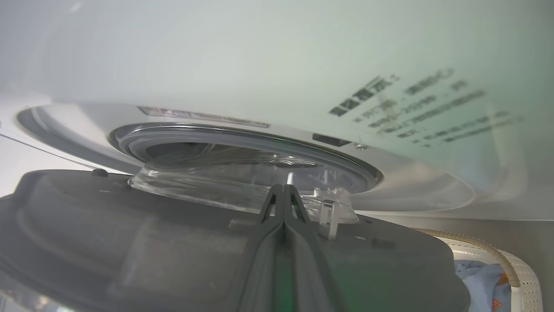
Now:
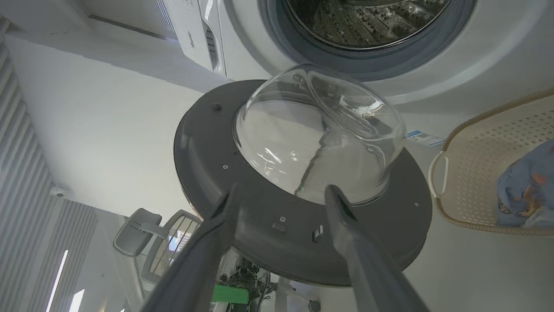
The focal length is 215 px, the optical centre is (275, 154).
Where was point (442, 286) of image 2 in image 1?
out of view
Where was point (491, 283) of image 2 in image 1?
out of view
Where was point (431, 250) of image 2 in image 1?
out of view
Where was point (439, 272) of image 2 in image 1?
out of view
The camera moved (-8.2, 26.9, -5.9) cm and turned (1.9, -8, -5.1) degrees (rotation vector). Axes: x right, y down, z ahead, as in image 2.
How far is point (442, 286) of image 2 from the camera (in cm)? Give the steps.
Same point in image 1: out of view, so can't triangulate
Depth ≈ 48.7 cm
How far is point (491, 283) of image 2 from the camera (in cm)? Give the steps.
Same point in image 1: out of view, so can't triangulate
Depth ≈ 39.4 cm
